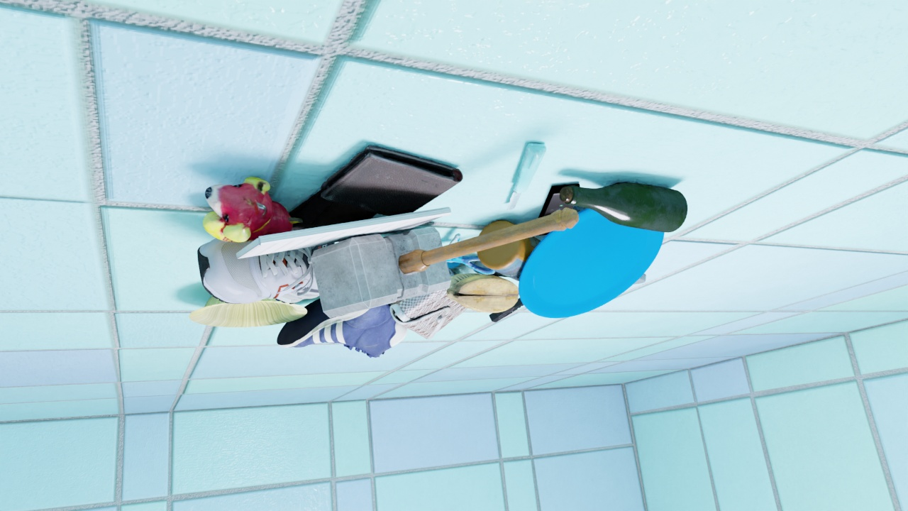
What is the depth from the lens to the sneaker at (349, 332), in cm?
114.1
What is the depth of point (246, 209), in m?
0.667
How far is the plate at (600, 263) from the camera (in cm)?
91.3
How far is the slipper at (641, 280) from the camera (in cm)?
104.1
